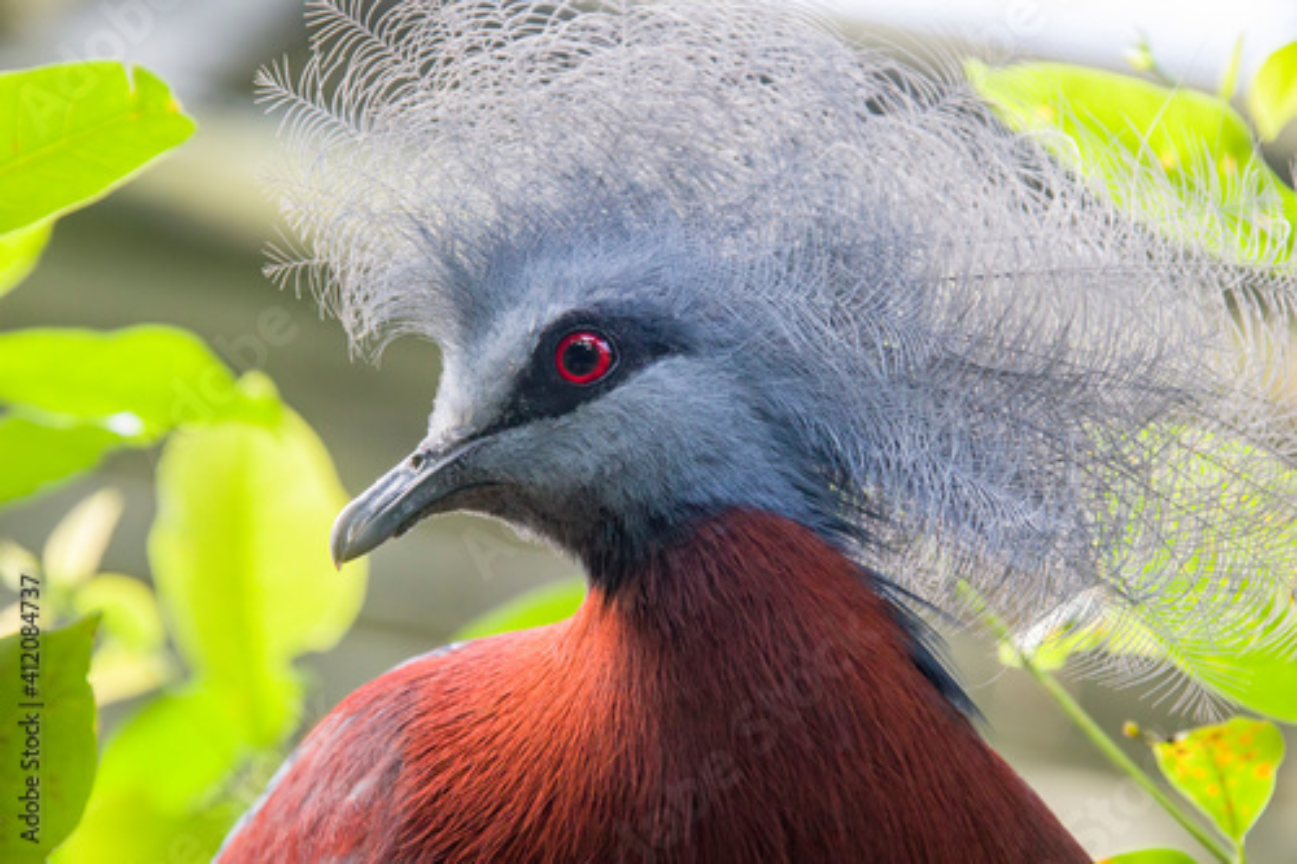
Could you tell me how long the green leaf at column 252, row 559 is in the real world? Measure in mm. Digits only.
90

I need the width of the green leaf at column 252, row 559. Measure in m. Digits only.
0.052

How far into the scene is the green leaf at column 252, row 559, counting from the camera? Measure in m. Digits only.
0.490

